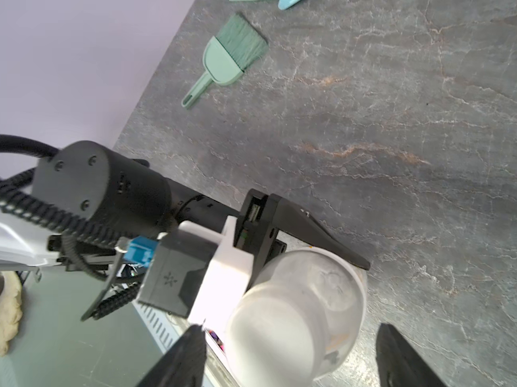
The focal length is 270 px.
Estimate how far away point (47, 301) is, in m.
0.58
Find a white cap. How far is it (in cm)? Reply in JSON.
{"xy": [277, 331], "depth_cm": 10.5}
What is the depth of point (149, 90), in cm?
59.8
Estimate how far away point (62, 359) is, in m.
0.52
